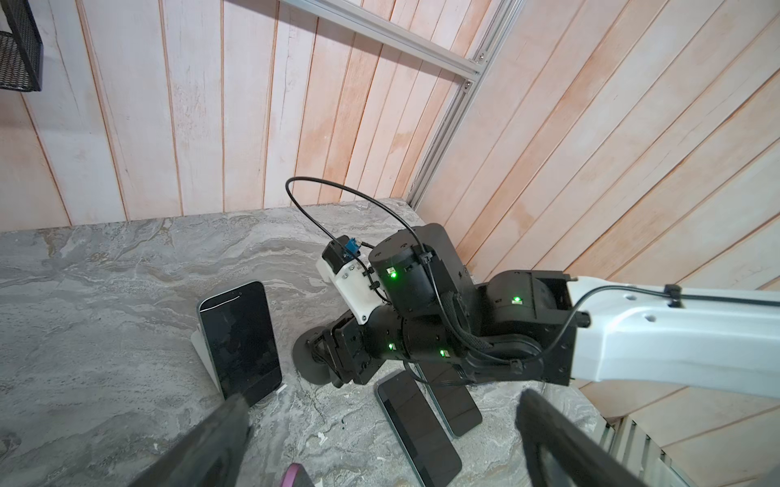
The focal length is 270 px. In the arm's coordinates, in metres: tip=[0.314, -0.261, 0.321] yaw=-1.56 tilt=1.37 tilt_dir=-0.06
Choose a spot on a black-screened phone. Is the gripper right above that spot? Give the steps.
Black-screened phone: pixel (453, 399)
Spot straight below the gripper: below the picture
Gap right in the picture: about 0.241 m
Gap up in the picture: about 0.165 m
Picture right, in the arm's axes = (cos(yaw), sin(yaw)) = (cos(-1.56), sin(-1.56)) = (0.011, -1.000)
Picture up, in the arm's axes = (-sin(yaw), cos(yaw)) = (1.000, 0.011)
Move = gap right * picture right + gap up * picture up = 0.241 * (0.011, -1.000) + 0.165 * (1.000, 0.011) = (0.168, -0.239) m
Target = tip + move = (0.314, -0.261) + (0.168, -0.239) = (0.482, -0.500) m
Length of the move = sqrt(0.168^2 + (-0.239)^2) = 0.292 m
Lined up (within 0.02 m)? 0.292 >= 0.02, so no
